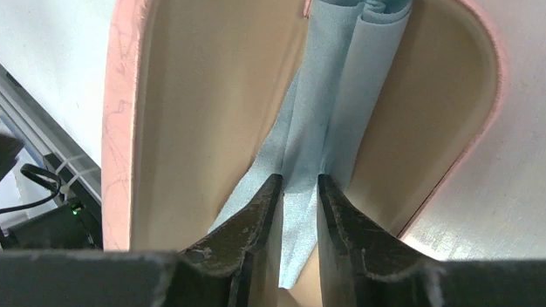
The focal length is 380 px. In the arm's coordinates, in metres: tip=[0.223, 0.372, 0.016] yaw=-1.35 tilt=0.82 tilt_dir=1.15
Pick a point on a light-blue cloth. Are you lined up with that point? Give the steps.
Light-blue cloth: at (358, 17)
Spot straight below the gripper: (316, 170)
Offset right in the picture: about 0.026 m
Offset up in the picture: about 0.065 m
Picture right, in the arm's axes = (cos(yaw), sin(yaw)) = (cos(-1.35), sin(-1.35)) = (0.219, -0.976)
Picture up, in the arm's axes = (-sin(yaw), cos(yaw)) = (0.976, 0.219)
Move = offset right * picture right + offset up * picture up = 0.026 * (0.219, -0.976) + 0.065 * (0.976, 0.219) = (0.069, -0.011) m
New position = tip + move = (0.223, 0.372) + (0.069, -0.011) = (0.292, 0.361) m
Length of the move = sqrt(0.069^2 + (-0.011)^2) = 0.070 m
Lined up (within 0.02 m)? 0.070 >= 0.02, so no
